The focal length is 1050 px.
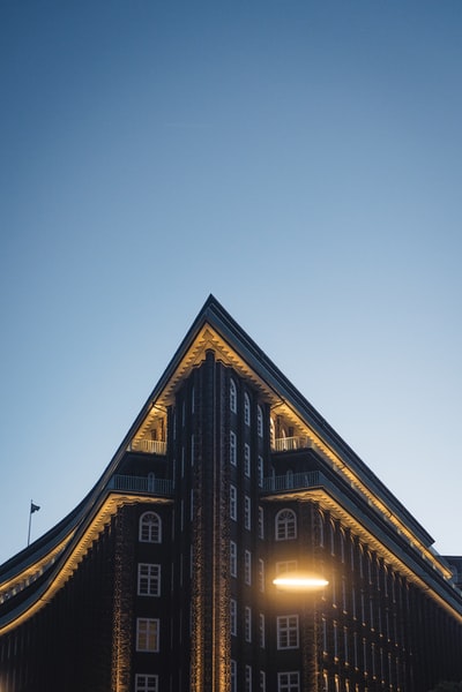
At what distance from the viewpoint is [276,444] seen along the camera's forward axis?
7925cm

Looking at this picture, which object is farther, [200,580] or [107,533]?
[107,533]

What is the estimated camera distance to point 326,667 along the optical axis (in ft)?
233

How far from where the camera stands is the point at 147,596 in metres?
70.9

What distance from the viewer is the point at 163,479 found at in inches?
2990

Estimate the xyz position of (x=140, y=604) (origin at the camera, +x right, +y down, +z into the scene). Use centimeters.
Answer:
(-608, 1740, 7050)

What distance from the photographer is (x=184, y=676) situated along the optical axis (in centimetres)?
6625

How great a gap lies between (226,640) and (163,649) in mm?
5818

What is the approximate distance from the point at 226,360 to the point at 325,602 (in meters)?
18.3

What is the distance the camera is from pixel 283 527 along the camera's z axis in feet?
242

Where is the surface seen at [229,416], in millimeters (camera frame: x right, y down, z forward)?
(-120, 4909, 72625)

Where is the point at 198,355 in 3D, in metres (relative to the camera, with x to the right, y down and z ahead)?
(-2.35, 0.70, 75.00)

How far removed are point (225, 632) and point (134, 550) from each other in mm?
9910

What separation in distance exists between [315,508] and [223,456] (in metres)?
8.17

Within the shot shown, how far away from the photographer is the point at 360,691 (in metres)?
78.0

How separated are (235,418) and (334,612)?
1574 centimetres

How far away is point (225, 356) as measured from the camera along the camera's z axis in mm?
74500

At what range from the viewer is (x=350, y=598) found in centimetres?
7962

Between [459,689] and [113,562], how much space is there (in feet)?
92.3
